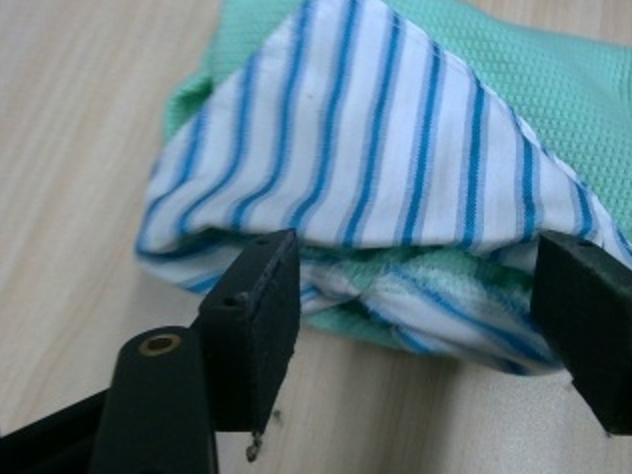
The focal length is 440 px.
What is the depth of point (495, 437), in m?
0.132
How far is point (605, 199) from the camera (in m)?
0.125
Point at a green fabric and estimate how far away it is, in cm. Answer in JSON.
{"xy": [603, 97], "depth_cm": 13.3}
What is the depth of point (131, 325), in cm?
13.8
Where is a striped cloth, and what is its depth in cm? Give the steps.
Pixel: (355, 145)
Edge pixels: (223, 82), (514, 373)
Span in the image = √((514 − 223)² + (373 − 82)²) = 412 px
Real span ≈ 10.5 cm
Distance = focal length × real span / span in the image = 440 × 10.5 / 412 = 11.2 cm
